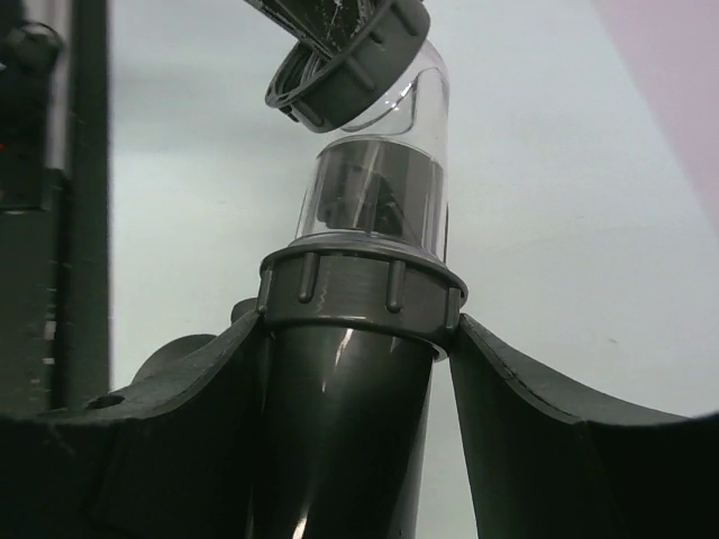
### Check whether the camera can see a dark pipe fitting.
Yep.

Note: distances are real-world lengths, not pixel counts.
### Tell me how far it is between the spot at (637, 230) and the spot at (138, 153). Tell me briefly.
I'd say 56.4 centimeters.

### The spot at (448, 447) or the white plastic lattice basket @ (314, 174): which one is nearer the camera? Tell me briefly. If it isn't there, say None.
None

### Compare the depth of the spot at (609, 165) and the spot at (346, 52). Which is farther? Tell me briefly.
The spot at (609, 165), it's more distant.

